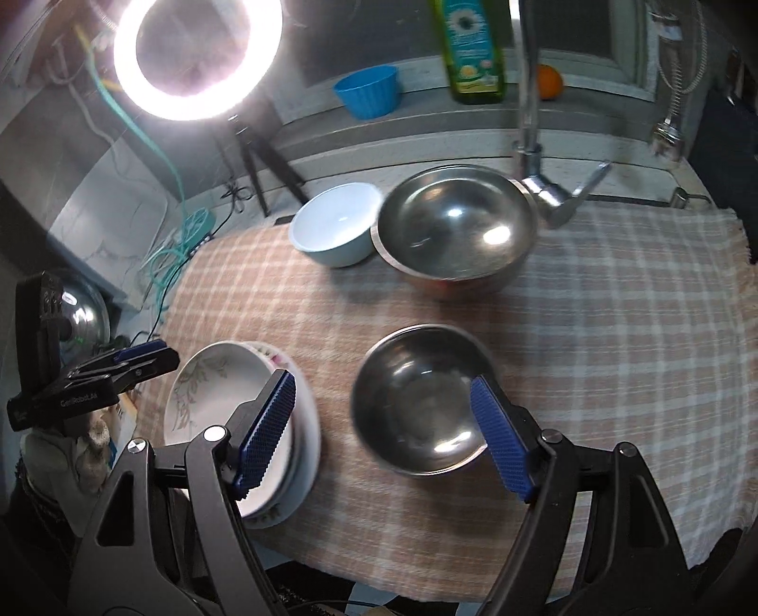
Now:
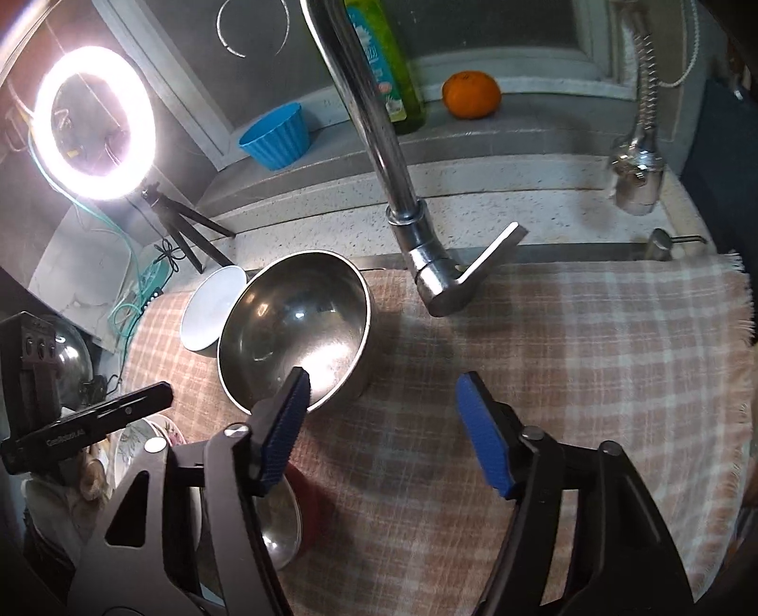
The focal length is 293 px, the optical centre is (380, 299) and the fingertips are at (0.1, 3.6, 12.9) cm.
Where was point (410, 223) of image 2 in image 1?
[532, 156]
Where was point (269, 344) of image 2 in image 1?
[422, 233]
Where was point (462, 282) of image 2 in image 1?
[573, 199]
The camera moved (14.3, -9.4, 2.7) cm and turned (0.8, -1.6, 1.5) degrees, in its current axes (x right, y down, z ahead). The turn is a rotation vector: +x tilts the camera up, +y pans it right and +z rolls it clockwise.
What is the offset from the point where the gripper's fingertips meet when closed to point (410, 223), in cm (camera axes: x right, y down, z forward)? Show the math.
In image 1: (532, 156)
Lens distortion: too large to triangulate
Estimated depth ≈ 22.5 cm
Right of the camera = (x − centre x) × depth / focal length = (410 − 380) × 22.5 / 293 = 2.3 cm
Down from the camera = (y − centre y) × depth / focal length = (223 − 299) × 22.5 / 293 = -5.8 cm
From the fingertips = (right, down, depth) − fingertips = (2.3, -5.8, 22.5) − (0.1, 3.6, 12.9) = (2.2, -9.4, 9.6) cm
Between the fingers? no
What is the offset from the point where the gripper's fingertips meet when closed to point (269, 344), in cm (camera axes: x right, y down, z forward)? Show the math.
In image 1: (422, 233)
Lens distortion: small
With the camera's turn undone = (422, 233) rotated by (-0.8, 1.6, -1.5) degrees = (429, 236)
Parallax in x = 429 − 269 = 160 px
Pixels from centre = 429 − 380 = 49 px
Depth = (focal length × move right − pixels from centre × move ahead) / parallax = (293 × 14.3 − 49 × 2.7) / 160 = (4189.9 − 132.3) / 160 = 4057.6 / 160 = 25.4 cm
Right of the camera ≈ -10.2 cm
Down from the camera ≈ 4.1 cm
From the fingertips = (right, down, depth) − fingertips = (-10.2, 4.1, 25.4) − (0.1, 3.6, 12.9) = (-10.3, 0.5, 12.5) cm
Between the fingers? no
